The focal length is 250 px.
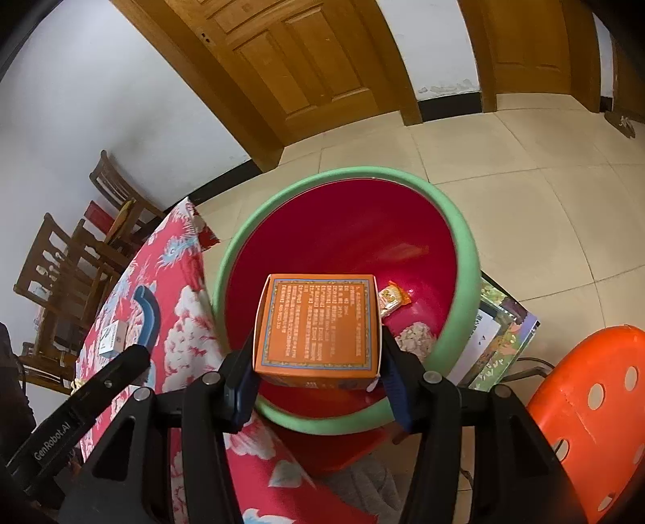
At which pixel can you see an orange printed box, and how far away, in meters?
[319, 323], 0.094 meters

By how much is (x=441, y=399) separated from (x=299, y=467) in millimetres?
139

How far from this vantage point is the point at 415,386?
7.2cm

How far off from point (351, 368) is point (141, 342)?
0.269m

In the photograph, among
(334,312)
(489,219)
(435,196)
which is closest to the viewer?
(334,312)

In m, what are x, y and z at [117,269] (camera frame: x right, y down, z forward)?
(-1.253, 0.010, 1.152)

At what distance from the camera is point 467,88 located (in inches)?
31.54

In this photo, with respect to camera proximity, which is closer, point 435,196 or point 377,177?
point 435,196

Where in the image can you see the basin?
[464, 242]

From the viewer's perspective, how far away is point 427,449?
46 millimetres

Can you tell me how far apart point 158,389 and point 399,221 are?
0.312 metres

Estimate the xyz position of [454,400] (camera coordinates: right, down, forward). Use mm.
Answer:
(42, 42, 61)

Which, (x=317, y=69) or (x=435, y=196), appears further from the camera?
(x=317, y=69)

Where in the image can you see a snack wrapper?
[393, 300]

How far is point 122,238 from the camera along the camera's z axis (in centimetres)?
130.0

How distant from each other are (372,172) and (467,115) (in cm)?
120.8

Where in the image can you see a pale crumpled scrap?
(417, 341)

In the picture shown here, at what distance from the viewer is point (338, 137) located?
1.276 metres

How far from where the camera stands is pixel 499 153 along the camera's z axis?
0.743 m

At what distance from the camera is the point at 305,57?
949 millimetres

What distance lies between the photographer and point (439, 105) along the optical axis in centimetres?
92.3

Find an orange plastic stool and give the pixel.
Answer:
(585, 403)
